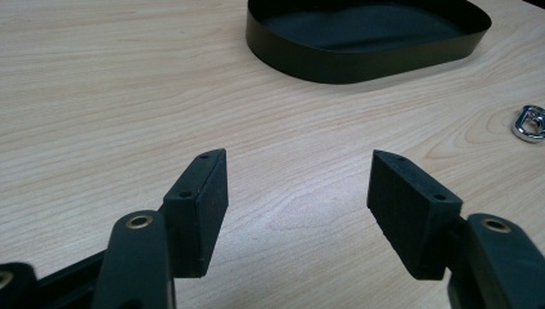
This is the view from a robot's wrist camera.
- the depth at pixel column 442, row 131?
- 0.220 m
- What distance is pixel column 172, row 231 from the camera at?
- 0.072 m
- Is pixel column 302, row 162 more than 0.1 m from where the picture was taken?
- yes
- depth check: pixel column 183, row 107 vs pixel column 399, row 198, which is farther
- pixel column 183, row 107
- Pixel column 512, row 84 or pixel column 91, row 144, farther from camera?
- pixel column 512, row 84
